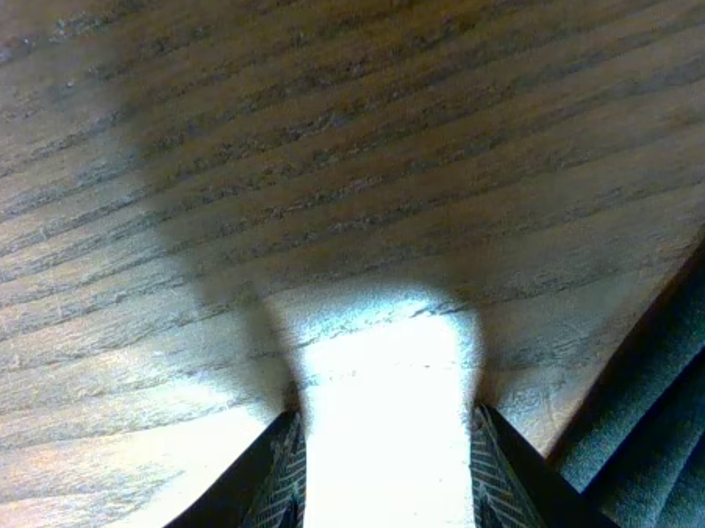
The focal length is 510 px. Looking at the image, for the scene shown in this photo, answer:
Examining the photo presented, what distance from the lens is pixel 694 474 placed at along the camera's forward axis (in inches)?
3.20

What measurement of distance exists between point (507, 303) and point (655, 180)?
1.11 inches

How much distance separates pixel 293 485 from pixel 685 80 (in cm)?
8.2

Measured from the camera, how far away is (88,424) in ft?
0.33

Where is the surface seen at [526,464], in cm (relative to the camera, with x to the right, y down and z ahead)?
(2.4, 2.8, 6.9)

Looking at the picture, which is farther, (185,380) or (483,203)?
(185,380)

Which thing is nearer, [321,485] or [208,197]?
[208,197]

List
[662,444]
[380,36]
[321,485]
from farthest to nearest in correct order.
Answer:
1. [321,485]
2. [662,444]
3. [380,36]

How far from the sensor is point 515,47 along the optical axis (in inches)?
2.39

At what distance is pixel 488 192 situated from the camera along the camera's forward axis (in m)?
0.07

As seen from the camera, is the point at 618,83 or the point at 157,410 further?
the point at 157,410

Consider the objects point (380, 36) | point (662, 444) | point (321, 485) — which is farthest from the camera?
point (321, 485)

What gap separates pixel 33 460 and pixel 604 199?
4.64 inches

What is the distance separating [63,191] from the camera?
74mm

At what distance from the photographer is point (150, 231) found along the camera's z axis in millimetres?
77

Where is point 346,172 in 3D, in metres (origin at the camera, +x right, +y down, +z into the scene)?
(-0.001, -0.013, 0.071)

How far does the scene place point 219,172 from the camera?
71 millimetres

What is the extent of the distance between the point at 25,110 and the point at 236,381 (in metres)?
0.05

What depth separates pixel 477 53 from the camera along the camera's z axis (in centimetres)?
6.1

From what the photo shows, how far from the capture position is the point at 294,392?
94 mm

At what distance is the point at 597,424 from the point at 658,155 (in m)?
0.05

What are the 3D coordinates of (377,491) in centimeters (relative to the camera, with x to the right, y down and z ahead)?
(0.6, 4.9, 10.9)

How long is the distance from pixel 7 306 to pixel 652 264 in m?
0.10
